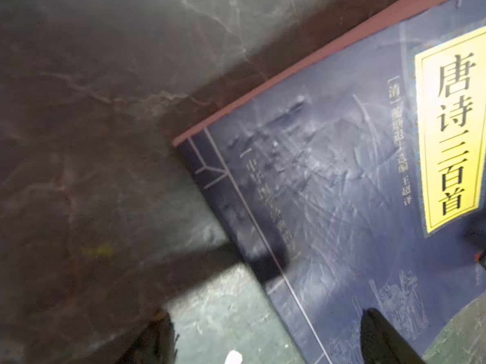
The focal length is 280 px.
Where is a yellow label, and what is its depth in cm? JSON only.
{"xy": [455, 67], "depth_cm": 10.4}
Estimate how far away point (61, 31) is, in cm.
7.2
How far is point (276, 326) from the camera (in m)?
0.125
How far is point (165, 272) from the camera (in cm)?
9.6
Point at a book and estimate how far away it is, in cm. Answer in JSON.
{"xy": [351, 169], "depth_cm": 11.3}
